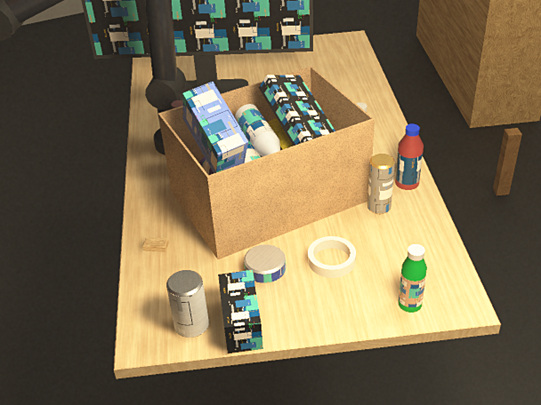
Depth to pixel <359, 87>, please. 2.0 m.
Distance from camera to the box at pixel <295, 107>: does it exceed 2 m? Answer yes or no. No.
Tell me the distance between the camera and the can at pixel <265, 263>. 1.5 m.
Say which is more distant from the camera: pixel <275, 203> or the monitor at pixel <203, 27>. The monitor at pixel <203, 27>.
what depth is pixel <347, 261> at 1.5 m.
Estimate the distance that separates the box at pixel <295, 107> and the monitor at pixel <203, 27>. 0.5 m.
